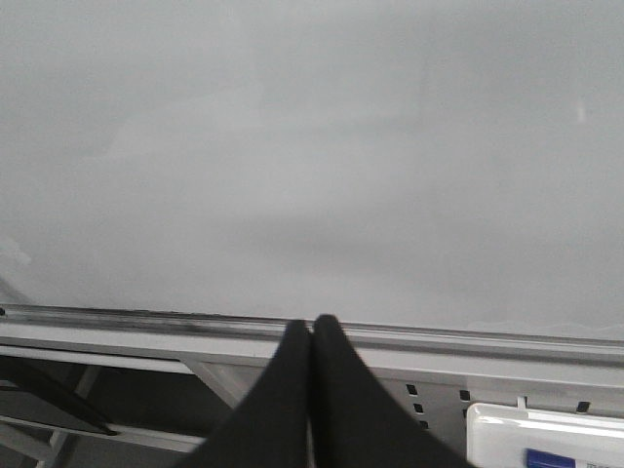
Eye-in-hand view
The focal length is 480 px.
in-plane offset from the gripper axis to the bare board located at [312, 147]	Left 0.1 cm, up 3.0 cm.
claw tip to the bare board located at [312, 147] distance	10.7 cm.
